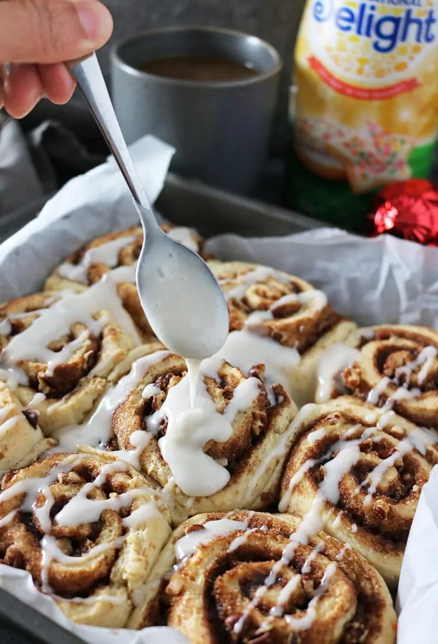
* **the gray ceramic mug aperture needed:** 0.088m
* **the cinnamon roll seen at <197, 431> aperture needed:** 0.068m
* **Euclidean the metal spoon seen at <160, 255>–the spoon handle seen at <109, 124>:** 0.053m
